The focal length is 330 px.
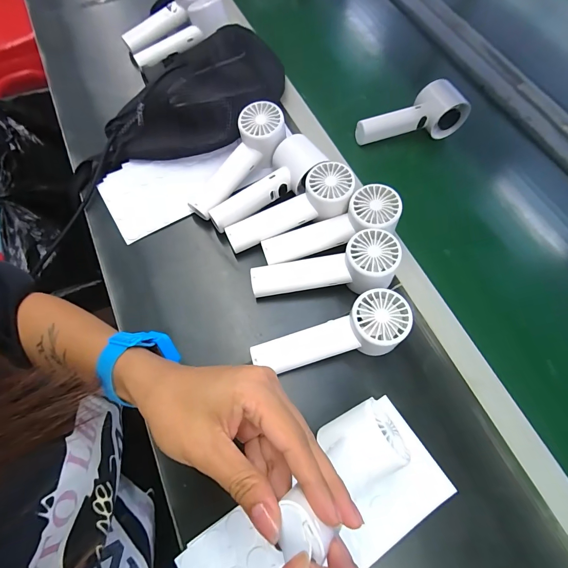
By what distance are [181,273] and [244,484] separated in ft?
0.84

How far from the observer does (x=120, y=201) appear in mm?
409

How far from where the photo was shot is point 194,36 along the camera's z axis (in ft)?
1.61

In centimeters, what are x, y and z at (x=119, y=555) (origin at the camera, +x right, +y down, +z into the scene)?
(-11.9, 19.6, 23.8)

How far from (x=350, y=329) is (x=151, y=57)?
0.49m

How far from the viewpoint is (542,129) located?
0.51 m

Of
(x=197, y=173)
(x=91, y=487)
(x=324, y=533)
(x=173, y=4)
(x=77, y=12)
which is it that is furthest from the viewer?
(x=77, y=12)

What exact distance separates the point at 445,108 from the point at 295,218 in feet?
0.86

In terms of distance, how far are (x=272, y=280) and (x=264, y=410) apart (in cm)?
19.7

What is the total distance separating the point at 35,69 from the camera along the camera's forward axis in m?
1.02

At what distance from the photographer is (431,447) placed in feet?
1.02

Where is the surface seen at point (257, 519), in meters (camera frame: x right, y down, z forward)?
(-0.013, 0.116, 0.162)

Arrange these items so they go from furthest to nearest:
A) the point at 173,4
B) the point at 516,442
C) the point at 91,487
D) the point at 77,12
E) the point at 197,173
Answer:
the point at 77,12 > the point at 173,4 > the point at 197,173 > the point at 516,442 > the point at 91,487

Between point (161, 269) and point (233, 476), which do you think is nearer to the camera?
point (233, 476)

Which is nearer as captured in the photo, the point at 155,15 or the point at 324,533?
the point at 324,533

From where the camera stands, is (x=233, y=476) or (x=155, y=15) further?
(x=155, y=15)

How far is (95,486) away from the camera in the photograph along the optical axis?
0.695 feet

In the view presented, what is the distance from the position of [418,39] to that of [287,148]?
41.2 cm

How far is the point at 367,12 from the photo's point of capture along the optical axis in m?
0.62

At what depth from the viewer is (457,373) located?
34.2 cm

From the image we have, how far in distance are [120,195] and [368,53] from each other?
1.645ft

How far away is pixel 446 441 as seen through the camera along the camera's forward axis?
313 mm

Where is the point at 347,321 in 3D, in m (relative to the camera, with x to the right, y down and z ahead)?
(0.063, 0.038, 0.329)
